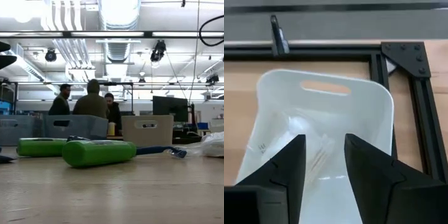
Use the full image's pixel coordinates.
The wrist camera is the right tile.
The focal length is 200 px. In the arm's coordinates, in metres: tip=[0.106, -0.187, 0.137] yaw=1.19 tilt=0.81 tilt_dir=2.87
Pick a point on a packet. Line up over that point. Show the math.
Packet: at (310, 140)
Where the gripper would land: (333, 179)
Error right in the picture ≈ -0.026 m
Error up in the picture ≈ 0.046 m
Picture right, in the arm's axes = (cos(yaw), sin(yaw)) = (cos(1.19), sin(1.19)) = (0.372, 0.928)
Picture up, in the arm's axes = (-sin(yaw), cos(yaw)) = (-0.928, 0.372)
Move = error right * picture right + error up * picture up = -0.026 * (0.372, 0.928) + 0.046 * (-0.928, 0.372) = (-0.052, -0.007) m
Goal = tip + move = (0.106, -0.187) + (-0.052, -0.007) = (0.054, -0.194) m
Distance to move = sqrt((-0.052)^2 + (-0.007)^2) = 0.052 m
Lined up before moving (within 0.02 m)? 0.052 >= 0.02, so no
